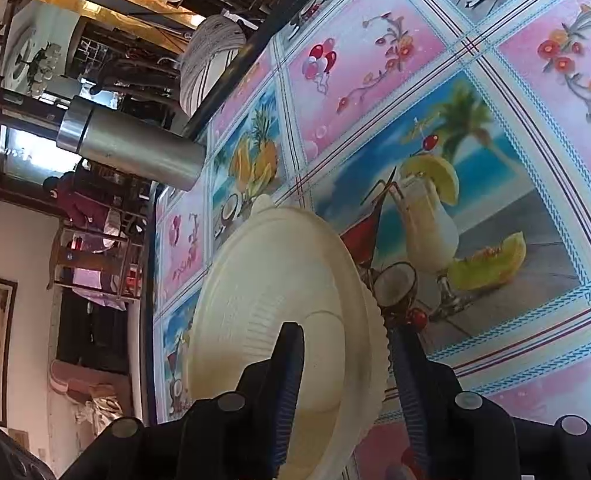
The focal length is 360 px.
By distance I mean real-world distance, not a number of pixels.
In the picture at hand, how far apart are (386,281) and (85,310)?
4.414 metres

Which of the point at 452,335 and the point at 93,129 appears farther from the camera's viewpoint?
the point at 93,129

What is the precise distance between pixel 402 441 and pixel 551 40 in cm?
19.4

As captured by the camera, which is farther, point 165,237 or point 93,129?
point 165,237

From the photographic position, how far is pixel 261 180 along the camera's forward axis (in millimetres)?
287

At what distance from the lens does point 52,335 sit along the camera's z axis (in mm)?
3662

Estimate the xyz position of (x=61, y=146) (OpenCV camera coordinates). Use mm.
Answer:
(-265, -101, 334)

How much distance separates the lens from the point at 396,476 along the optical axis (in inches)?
5.19

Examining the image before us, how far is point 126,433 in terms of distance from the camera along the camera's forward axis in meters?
0.070

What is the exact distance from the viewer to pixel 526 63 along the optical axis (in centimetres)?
12.5

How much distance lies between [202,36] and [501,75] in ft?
5.425

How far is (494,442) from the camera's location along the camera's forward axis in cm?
5.7

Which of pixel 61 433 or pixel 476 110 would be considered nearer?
pixel 476 110

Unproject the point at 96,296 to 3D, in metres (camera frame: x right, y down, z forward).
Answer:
(-2.191, 0.600, 3.513)

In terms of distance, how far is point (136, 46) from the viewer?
4582mm

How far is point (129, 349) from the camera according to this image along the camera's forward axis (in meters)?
3.570

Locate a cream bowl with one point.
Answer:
(273, 323)
